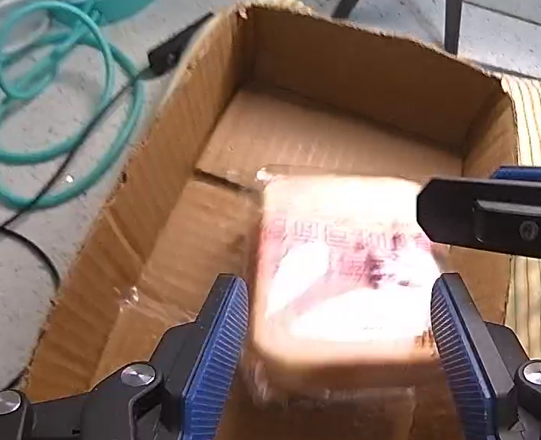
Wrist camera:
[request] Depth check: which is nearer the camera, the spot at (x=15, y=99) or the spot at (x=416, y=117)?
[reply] Between the spot at (x=15, y=99) and the spot at (x=416, y=117), the lens is nearest to the spot at (x=416, y=117).
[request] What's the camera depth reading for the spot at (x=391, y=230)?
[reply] The camera's distance to the spot at (x=391, y=230) comes out to 20.9 centimetres.
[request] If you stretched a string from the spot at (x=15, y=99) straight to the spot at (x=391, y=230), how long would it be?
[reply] The actual distance between the spot at (x=15, y=99) and the spot at (x=391, y=230) is close to 30.5 centimetres.
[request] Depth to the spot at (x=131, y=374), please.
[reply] The depth of the spot at (x=131, y=374) is 8.4 centimetres.
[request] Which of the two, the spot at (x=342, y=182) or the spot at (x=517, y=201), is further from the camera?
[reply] Of the spot at (x=342, y=182) and the spot at (x=517, y=201), the one with the larger depth is the spot at (x=342, y=182).
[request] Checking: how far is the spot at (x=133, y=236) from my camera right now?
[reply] The depth at the spot at (x=133, y=236) is 21.9 centimetres.
